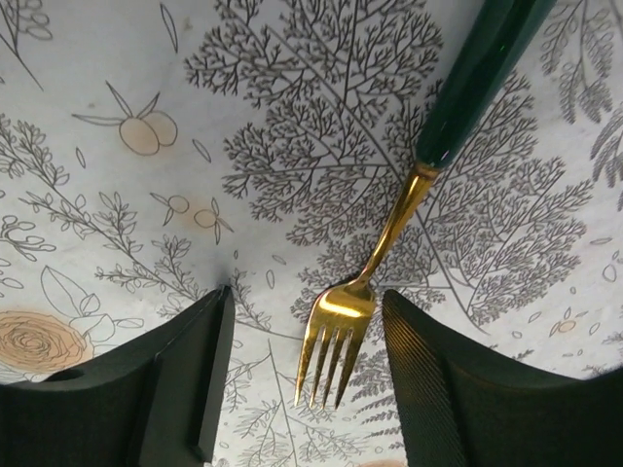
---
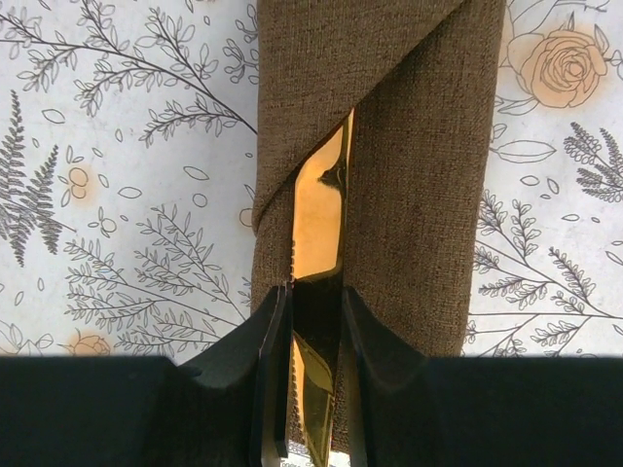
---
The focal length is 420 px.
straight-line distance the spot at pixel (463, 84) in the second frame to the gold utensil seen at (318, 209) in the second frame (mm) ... 65
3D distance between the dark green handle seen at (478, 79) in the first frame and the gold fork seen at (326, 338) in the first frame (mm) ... 107
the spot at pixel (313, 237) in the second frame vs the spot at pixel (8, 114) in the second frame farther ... spot at pixel (8, 114) in the second frame
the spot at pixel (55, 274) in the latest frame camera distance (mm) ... 197
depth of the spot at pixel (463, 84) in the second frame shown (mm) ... 141
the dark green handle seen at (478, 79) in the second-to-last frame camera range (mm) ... 101
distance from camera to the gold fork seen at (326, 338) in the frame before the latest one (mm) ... 164
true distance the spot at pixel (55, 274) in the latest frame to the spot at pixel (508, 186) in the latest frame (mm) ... 201
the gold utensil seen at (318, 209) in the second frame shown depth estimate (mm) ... 139
